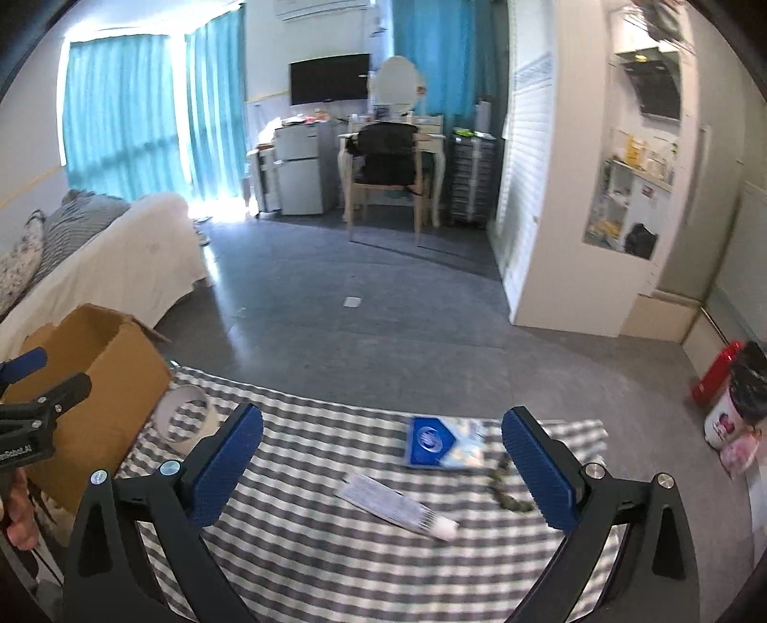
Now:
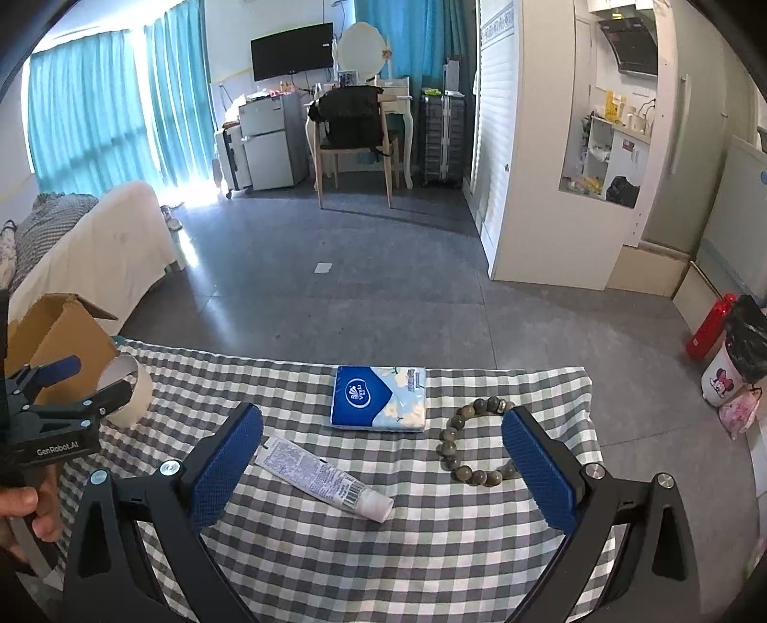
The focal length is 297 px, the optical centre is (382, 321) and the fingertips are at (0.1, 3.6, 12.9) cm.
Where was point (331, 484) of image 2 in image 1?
[406, 511]
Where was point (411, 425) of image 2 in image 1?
[470, 465]
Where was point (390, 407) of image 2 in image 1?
[455, 451]
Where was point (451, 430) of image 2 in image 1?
[500, 470]
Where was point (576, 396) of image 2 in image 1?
[595, 444]
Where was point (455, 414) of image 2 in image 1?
[503, 457]
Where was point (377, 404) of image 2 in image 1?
[446, 449]
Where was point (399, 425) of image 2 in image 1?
[461, 465]
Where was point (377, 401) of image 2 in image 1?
[445, 446]
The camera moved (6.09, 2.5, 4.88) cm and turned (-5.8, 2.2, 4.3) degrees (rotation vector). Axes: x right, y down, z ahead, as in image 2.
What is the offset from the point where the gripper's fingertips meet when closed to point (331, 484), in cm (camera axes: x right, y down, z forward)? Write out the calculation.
Same point in image 1: (406, 511)
Lens distortion: too large to triangulate
Depth: about 18.8 cm
Right of the camera: about -3.7 cm
Down from the camera: about 11.7 cm
Offset = (right, down, depth) - fingertips = (-3.7, 11.7, 18.8) - (0.1, 3.6, 12.9) = (-3.8, 8.1, 5.9) cm
Between the fingers? no
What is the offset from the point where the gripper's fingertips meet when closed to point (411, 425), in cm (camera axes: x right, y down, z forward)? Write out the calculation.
Same point in image 1: (470, 465)
Lens distortion: too large to triangulate
Depth: about 21.2 cm
Right of the camera: about 2.2 cm
Down from the camera: about 7.8 cm
Offset = (right, down, depth) - fingertips = (2.2, 7.8, 21.2) - (0.1, 3.6, 12.9) = (2.1, 4.2, 8.3) cm
Between the fingers? no
